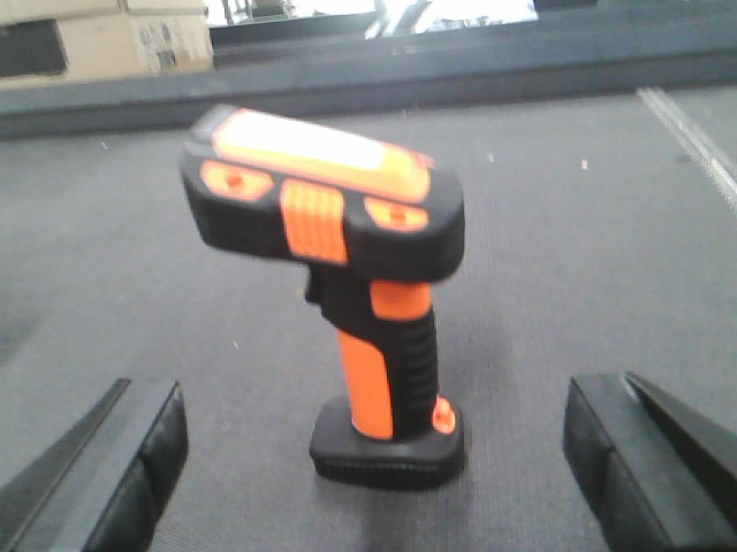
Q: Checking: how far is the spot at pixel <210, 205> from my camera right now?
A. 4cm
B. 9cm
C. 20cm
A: C
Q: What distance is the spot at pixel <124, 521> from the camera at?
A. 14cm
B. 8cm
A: B
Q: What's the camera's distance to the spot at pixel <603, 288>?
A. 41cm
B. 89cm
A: A
